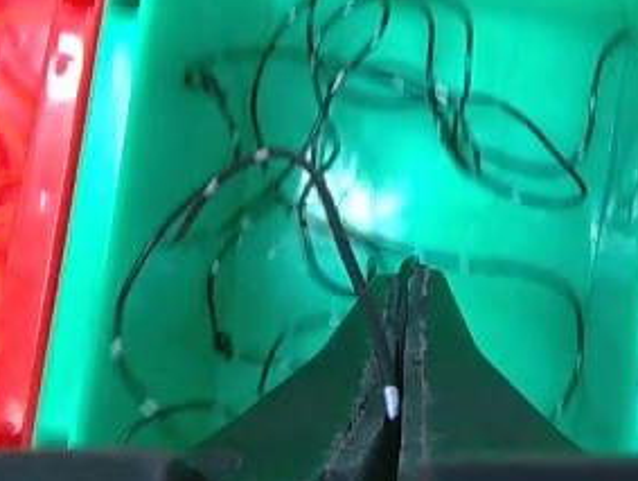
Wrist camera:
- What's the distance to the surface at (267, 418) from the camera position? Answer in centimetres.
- 8.9 cm
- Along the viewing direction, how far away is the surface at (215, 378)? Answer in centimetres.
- 25.0 cm
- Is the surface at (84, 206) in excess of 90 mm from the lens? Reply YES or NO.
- YES
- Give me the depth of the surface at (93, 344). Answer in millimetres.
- 181 mm
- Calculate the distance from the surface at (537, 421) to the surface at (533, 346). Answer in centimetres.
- 15.2 cm
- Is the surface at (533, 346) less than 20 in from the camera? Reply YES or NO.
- YES
